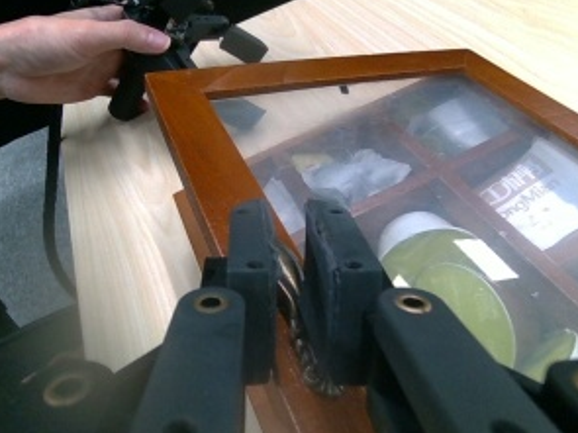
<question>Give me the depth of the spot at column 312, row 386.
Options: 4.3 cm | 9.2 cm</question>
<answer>9.2 cm</answer>
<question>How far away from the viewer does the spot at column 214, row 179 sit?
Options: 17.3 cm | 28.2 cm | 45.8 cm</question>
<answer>17.3 cm</answer>
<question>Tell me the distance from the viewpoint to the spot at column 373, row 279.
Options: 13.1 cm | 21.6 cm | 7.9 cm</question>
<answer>7.9 cm</answer>
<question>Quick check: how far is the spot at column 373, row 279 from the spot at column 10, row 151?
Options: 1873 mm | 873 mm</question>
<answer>1873 mm</answer>
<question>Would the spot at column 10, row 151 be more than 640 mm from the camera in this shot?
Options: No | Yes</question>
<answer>Yes</answer>
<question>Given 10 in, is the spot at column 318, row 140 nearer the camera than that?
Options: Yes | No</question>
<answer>Yes</answer>
